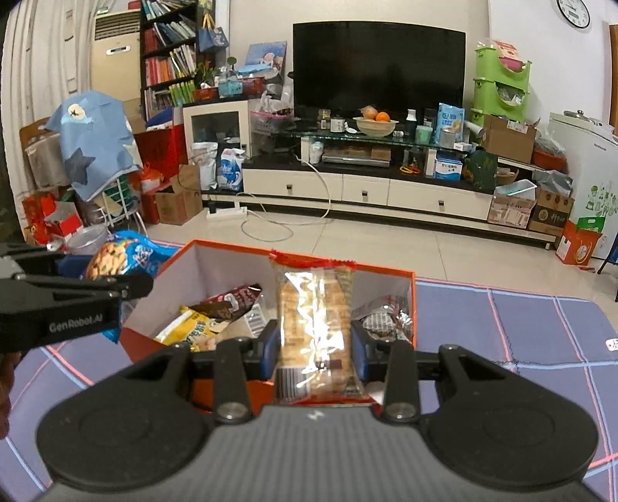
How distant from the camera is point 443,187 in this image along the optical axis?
1350 mm

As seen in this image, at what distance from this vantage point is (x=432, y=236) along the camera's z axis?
1458mm

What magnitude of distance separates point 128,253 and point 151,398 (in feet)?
0.557

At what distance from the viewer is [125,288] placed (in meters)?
0.145

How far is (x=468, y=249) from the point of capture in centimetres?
135.8

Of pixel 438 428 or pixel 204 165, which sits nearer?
pixel 438 428

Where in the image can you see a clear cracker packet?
(313, 328)

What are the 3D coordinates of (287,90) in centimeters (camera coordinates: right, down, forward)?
(-21.5, -109.5, 166.4)

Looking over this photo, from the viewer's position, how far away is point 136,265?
0.587 ft

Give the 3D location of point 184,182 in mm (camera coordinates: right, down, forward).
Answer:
(-789, -430, 1515)

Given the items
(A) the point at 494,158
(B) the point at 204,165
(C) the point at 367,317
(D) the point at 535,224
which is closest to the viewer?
(C) the point at 367,317

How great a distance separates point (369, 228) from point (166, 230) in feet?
3.788

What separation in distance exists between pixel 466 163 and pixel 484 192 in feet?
0.576

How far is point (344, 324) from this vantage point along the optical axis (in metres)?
0.130

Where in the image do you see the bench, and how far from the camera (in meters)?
[540,332], 0.340 meters

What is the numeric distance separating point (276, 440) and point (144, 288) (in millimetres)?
162

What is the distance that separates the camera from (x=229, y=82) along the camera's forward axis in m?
1.421

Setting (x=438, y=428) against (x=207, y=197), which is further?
(x=207, y=197)

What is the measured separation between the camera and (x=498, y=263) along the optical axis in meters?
1.256
